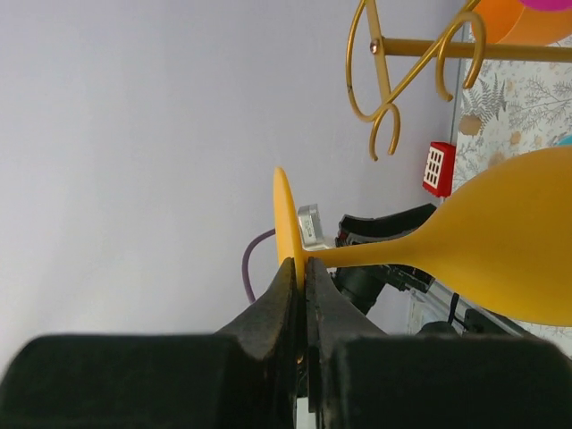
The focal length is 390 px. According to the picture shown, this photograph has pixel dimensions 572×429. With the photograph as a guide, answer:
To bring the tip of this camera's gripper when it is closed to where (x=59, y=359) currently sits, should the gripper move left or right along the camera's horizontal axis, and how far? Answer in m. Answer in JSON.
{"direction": "left", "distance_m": 0.027}

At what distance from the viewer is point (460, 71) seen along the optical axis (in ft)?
2.314

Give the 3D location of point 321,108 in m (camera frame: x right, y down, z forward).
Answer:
(0.070, -0.207, 0.755)

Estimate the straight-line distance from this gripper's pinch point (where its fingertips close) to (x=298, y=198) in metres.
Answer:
0.642

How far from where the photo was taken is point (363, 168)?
79.4 centimetres

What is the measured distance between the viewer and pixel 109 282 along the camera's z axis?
0.772m

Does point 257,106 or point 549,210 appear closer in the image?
point 549,210

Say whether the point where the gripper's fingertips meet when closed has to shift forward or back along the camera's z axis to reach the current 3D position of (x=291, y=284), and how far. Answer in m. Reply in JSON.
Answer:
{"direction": "back", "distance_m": 0.035}

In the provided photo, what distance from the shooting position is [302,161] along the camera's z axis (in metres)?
0.773

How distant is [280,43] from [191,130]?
23.1cm

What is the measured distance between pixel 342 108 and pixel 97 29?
0.453 metres

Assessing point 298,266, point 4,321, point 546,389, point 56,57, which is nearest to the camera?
point 546,389

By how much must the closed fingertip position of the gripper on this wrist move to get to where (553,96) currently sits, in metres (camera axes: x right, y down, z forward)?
(0.347, -0.175, 0.341)

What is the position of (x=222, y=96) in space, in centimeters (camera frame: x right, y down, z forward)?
(-11.6, -21.9, 72.4)

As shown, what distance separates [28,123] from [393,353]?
817 mm

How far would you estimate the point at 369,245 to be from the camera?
6.00 inches

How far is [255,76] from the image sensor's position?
72.4cm

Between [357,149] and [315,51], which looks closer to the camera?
[315,51]

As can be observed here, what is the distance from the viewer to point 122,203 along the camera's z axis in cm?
74.2

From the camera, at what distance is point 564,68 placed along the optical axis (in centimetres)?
47.4

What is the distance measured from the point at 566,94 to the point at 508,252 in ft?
1.523

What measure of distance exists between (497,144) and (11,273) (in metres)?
0.891

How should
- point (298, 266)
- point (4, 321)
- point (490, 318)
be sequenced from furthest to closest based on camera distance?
1. point (4, 321)
2. point (490, 318)
3. point (298, 266)

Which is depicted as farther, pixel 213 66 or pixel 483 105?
pixel 213 66

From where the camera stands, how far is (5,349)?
77.1 centimetres

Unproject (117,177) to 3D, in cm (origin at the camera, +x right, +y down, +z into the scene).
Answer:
(-31.1, -6.8, 73.0)

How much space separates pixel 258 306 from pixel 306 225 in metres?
0.347
